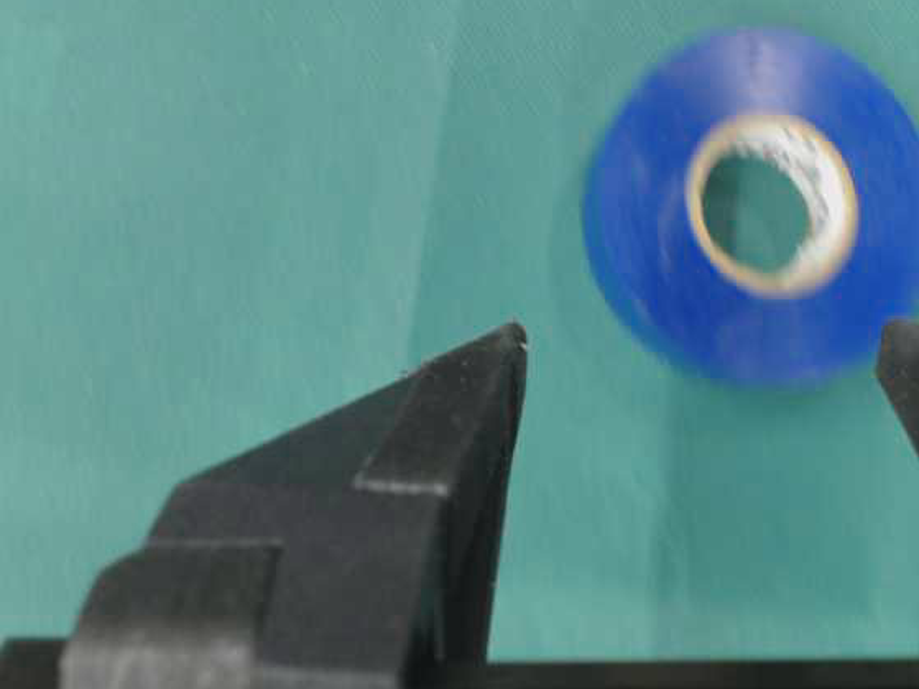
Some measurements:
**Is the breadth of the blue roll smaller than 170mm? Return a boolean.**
True

